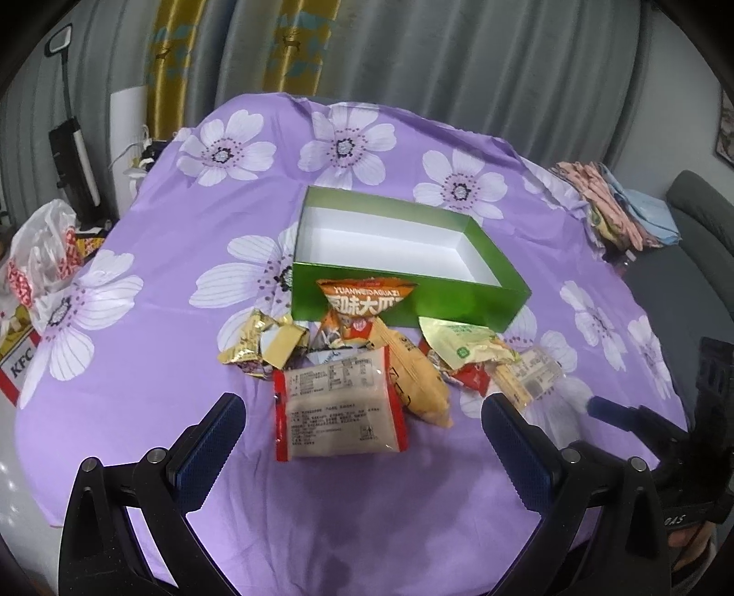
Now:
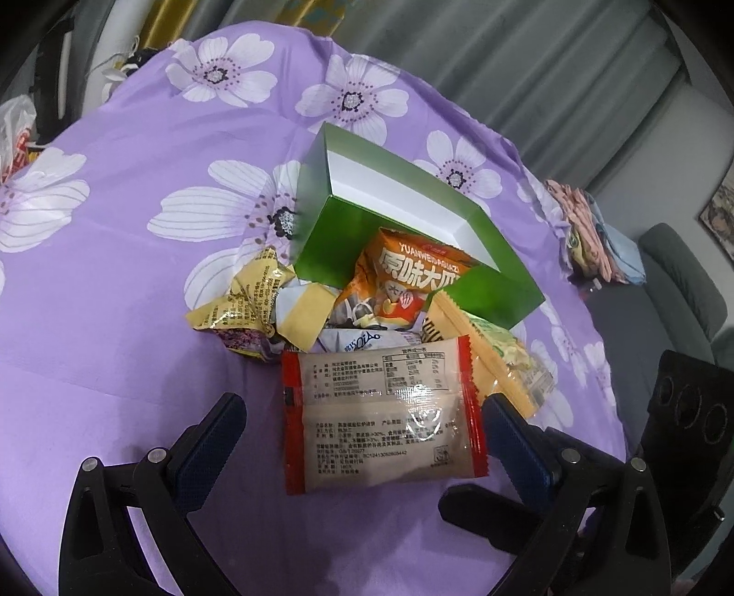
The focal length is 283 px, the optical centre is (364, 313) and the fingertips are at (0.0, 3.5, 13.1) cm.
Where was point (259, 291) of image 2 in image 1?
[251, 336]
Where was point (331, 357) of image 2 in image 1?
[301, 370]
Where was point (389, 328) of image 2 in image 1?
[353, 347]
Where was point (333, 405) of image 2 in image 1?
[299, 400]
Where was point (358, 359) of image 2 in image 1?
[314, 370]
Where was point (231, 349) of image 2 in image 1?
[247, 373]
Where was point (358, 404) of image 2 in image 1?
[312, 398]
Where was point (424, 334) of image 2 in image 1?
[368, 347]
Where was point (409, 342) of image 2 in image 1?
[356, 355]
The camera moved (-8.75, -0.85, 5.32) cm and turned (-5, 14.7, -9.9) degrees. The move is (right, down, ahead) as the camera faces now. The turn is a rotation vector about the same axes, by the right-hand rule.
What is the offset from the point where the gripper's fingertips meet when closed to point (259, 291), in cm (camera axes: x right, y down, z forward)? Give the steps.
Match in image 1: (251, 336)
Lens distortion: too large to triangulate
Depth by eye ≈ 12.2 cm
Right of the camera ≈ -4.8 cm
Down from the camera ≈ -1.0 cm
From the fingertips = (right, down, depth) − fingertips = (-4.8, -1.0, 12.2) − (0.0, 3.5, 13.1) = (-4.8, -4.5, -0.9) cm
Would the fingertips close on that exact spot? no
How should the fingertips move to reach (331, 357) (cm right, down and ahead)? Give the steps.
Match in image 1: (301, 370)
Lens distortion: small
With the camera's turn undone = (301, 370) rotated by (5, -14.7, 9.9) degrees = (212, 330)
Shift in x = 212 − 331 = -119 px
Pixels from centre = 212 − 364 = -152 px
Depth = (focal length × move right − pixels from centre × move ahead) ÷ shift = (283 × (-8.75) − (-152) × 5.32) ÷ (-119) = (-2476.25 − (-808.64)) ÷ (-119) = -1667.61 ÷ (-119) = 14.0 cm
Right of the camera = (x − centre x) × depth ÷ focal length = (331 − 364) × 14.0 ÷ 283 = -1.6 cm
Down from the camera = (y − centre y) × depth ÷ focal length = (357 − 313) × 14.0 ÷ 283 = 2.2 cm
From the fingertips = (right, down, depth) − fingertips = (-1.6, 2.2, 14.0) − (0.0, 3.5, 13.1) = (-1.6, -1.3, 0.9) cm
Would the fingertips close on that exact spot? maybe
